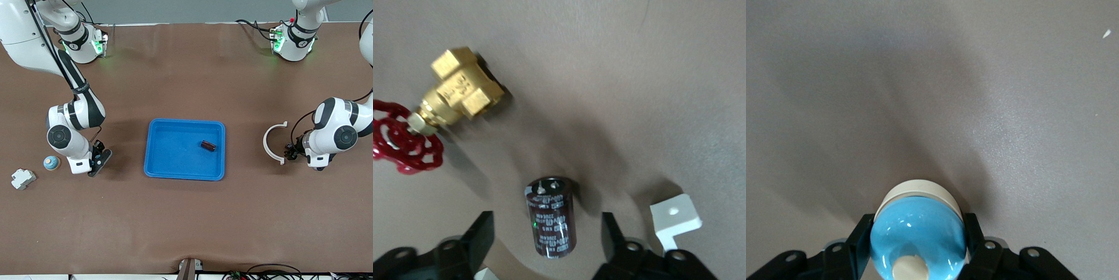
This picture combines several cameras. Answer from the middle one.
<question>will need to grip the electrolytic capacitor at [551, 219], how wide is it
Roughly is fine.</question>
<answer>around 0.03 metres</answer>
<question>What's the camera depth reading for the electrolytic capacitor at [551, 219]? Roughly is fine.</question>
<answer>around 0.14 metres</answer>
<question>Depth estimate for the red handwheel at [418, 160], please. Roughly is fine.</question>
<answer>around 0.13 metres</answer>
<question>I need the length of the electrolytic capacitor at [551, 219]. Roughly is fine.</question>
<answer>around 0.05 metres</answer>
